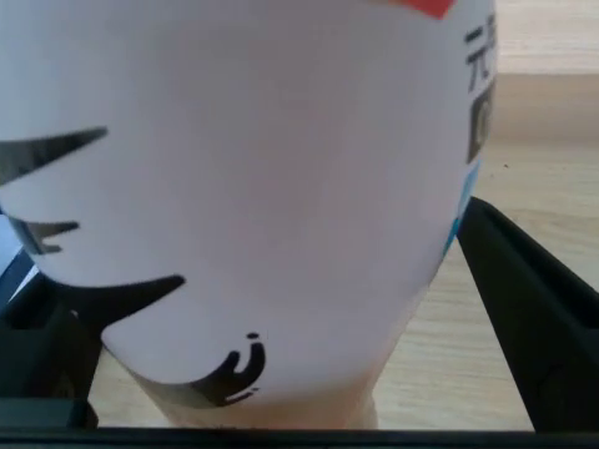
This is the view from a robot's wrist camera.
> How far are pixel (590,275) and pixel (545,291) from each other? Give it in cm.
Straight line: 14.7 cm.
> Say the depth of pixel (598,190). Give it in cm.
Close to 25.1 cm.
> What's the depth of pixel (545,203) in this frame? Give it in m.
The camera is 0.243 m from pixel (545,203).
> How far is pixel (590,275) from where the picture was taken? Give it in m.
About 0.206 m.
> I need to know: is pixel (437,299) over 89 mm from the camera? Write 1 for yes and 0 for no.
1
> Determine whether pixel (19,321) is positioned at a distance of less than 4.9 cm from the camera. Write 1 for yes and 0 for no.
0
